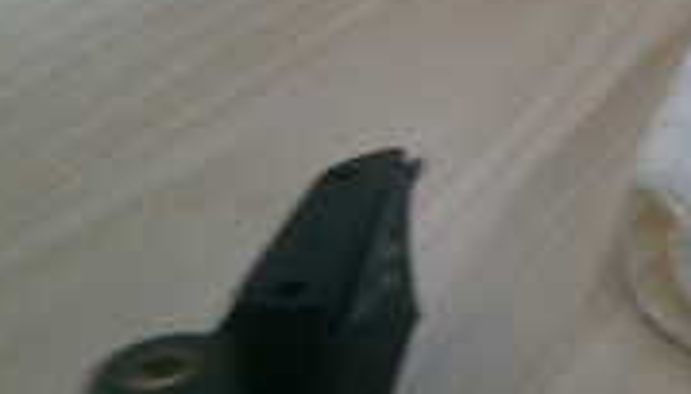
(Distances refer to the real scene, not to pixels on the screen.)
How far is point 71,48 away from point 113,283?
4.8 centimetres

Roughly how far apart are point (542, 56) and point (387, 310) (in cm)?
9.5

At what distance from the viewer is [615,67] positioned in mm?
165

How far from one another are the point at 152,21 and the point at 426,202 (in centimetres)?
6.4

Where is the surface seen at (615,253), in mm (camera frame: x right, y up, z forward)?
(48, -10, 145)

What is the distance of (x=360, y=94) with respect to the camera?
0.527 feet

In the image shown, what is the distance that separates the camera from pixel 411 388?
13.3cm

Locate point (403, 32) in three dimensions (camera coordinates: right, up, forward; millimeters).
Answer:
(12, 33, 168)

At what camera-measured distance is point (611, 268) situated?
14.3 cm

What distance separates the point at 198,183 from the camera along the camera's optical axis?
151 mm

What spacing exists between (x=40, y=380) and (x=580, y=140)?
0.10 m

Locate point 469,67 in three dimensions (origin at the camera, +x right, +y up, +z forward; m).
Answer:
(0.025, 0.026, 0.165)

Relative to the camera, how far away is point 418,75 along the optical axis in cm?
16.3

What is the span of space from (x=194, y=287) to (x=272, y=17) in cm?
5.8

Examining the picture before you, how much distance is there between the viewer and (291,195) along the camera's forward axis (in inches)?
5.90

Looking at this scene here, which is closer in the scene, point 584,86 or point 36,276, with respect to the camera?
point 36,276

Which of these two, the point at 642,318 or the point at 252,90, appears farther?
the point at 252,90

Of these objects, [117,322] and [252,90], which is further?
[252,90]

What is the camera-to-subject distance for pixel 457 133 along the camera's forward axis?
157 millimetres

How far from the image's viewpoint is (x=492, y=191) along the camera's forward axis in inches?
5.93
